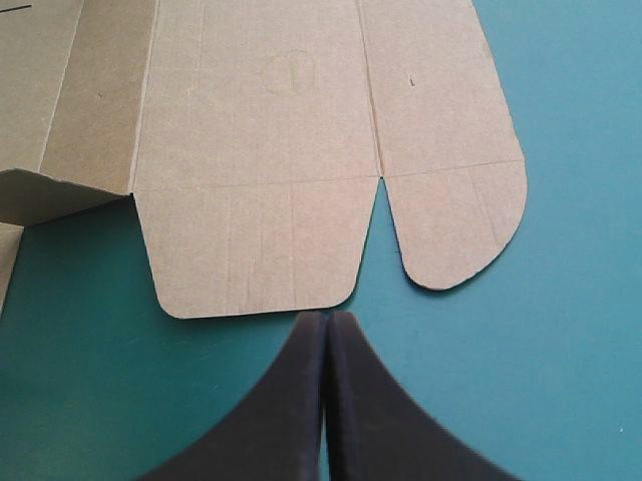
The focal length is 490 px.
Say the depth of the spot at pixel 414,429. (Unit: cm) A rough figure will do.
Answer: 7 centimeters.
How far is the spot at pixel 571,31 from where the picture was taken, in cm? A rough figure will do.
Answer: 32 centimeters.
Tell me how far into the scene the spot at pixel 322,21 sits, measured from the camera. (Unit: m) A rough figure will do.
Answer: 0.35 meters.
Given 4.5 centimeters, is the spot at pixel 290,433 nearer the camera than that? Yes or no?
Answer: No.
